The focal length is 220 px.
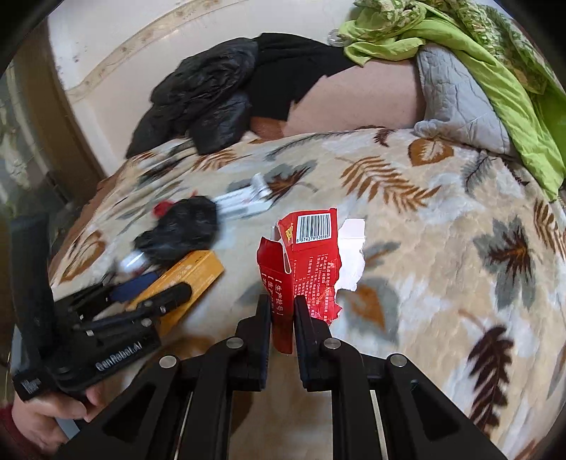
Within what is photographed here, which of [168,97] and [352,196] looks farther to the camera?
[168,97]

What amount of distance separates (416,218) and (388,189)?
0.061 m

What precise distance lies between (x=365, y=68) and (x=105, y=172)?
1215mm

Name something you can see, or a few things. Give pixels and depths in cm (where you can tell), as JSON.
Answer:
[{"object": "grey quilted pillow", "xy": [456, 103]}, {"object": "black puffer jacket", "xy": [209, 96], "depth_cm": 42.1}, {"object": "green blanket", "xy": [478, 53]}, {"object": "torn red cardboard box", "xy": [308, 262], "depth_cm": 11.9}]

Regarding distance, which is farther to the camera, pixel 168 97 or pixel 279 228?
pixel 168 97

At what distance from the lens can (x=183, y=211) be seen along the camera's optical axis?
0.222m

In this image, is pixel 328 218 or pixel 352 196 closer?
pixel 328 218

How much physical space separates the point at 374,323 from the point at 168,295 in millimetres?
170

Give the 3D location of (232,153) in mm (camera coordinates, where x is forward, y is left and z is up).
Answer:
(453, 103, 207)

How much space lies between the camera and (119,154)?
2.791ft

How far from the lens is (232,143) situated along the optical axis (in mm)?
472

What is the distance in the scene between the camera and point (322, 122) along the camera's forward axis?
47.4 centimetres

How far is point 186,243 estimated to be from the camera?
21.7 centimetres

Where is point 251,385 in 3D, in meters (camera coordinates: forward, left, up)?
(0.064, 0.009, -0.049)

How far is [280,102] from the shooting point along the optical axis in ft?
1.491

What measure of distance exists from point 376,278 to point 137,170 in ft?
2.092

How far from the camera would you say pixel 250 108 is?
18.18 inches

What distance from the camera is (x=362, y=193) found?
267 mm
